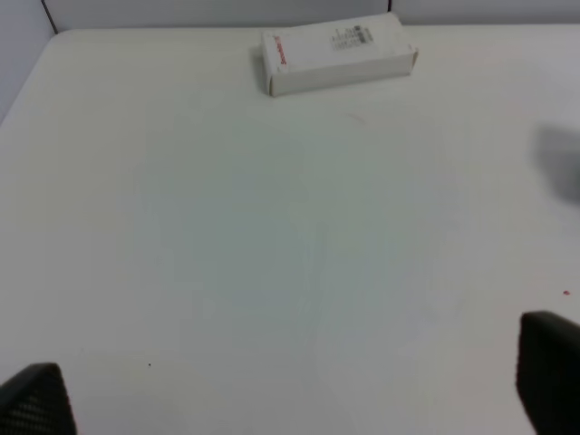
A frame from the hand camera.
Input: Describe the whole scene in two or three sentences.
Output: A mostly empty, pale tabletop fills the view, with a long white box carrying some printed markings lying near the far edge. Dark, blurry shapes that look like gripper fingertips show at the lower left and lower right edges. There is also a grey smudge or shadow at the right edge and a few tiny specks on the surface.
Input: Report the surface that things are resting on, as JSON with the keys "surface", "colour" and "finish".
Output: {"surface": "tabletop", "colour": "pale grey-white", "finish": "smooth"}
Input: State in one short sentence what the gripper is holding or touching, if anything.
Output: The gripper doesn't appear to be holding or touching anything.
Input: Can you estimate how long the white box at (337, 53) is in centimetres?
Output: 15.7
